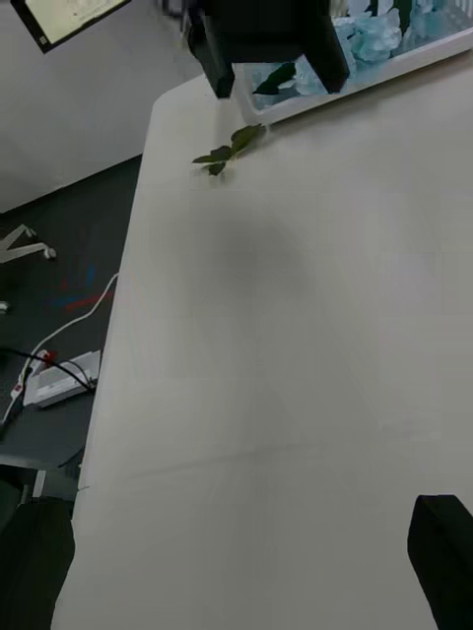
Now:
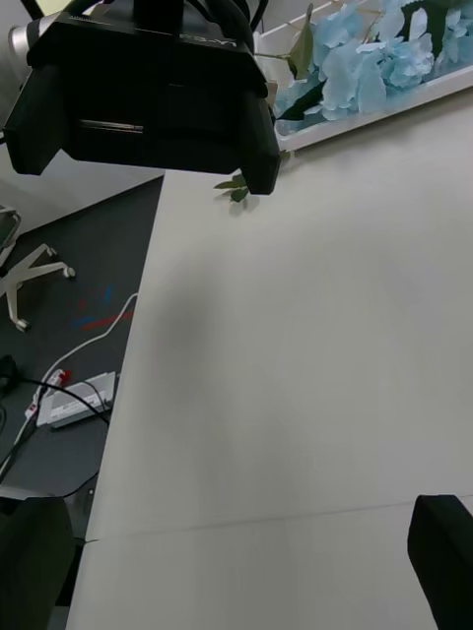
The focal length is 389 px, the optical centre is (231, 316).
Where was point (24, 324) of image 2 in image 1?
[4, 306]
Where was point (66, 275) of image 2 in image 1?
[47, 256]
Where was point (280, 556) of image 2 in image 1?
[254, 488]
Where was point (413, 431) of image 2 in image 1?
[372, 377]
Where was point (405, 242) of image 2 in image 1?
[371, 210]
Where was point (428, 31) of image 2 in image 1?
[395, 6]
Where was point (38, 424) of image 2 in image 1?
[25, 404]
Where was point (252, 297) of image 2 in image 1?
[229, 265]
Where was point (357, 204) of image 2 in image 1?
[328, 175]
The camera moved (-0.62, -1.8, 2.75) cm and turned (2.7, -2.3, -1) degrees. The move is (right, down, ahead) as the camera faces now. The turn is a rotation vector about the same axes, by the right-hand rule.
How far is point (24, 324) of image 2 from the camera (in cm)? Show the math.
Match in image 1: (4, 306)
Lens distortion: small
With the camera's turn undone = (4, 306) rotated by (-2.7, 2.3, 1) degrees = (25, 321)
Disparity in y = 321 - 324 = -3 px, too small to triangulate
Depth by eye ≈ 208.1 cm
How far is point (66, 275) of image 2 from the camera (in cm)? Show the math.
Match in image 1: (47, 256)
Lens distortion: small
With the camera's turn undone = (47, 256) rotated by (-2.7, 2.3, 1) degrees = (68, 273)
Disparity in x = 68 - 66 = 2 px, too small to triangulate
Depth by eye ≈ 222.7 cm
